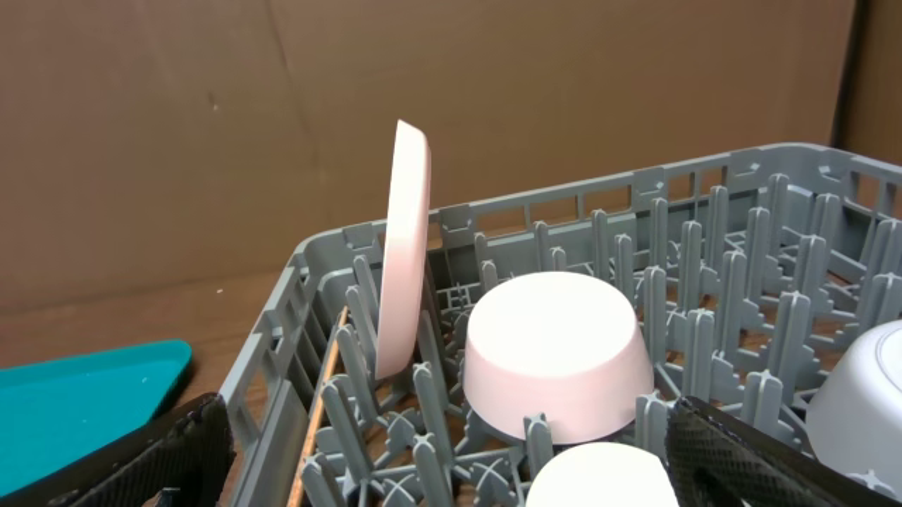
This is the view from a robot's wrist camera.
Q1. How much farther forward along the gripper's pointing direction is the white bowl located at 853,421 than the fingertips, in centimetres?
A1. Estimated 7.8 centimetres.

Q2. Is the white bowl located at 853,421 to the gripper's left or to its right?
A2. Should be right.

